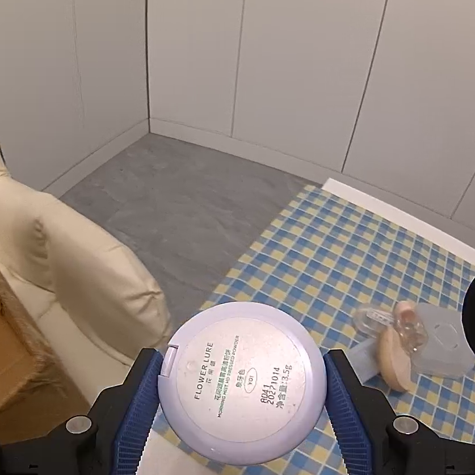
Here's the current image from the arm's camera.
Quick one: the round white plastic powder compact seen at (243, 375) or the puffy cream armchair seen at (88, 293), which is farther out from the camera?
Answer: the puffy cream armchair
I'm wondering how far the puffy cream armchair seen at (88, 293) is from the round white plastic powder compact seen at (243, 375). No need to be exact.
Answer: 11 inches
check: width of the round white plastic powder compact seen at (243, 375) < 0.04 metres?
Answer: no
